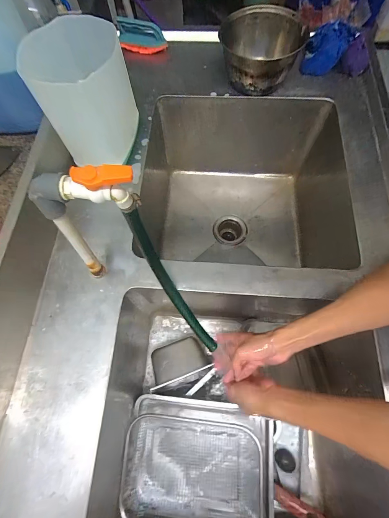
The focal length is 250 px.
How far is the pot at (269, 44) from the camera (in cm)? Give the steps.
Opposite edges: (263, 4), (263, 95)
True size ≈ 22.3 cm
Size in the image = 95 − 4 = 91 px
Distance from the camera = focal length × true size / size in the image = 250 × 22.3 / 91 = 61.3 cm
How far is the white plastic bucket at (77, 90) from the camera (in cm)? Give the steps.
Opposite edges: (79, 14), (79, 166)
True size ≈ 29.4 cm
Size in the image = 166 − 14 = 152 px
Distance from the camera = focal length × true size / size in the image = 250 × 29.4 / 152 = 48.4 cm
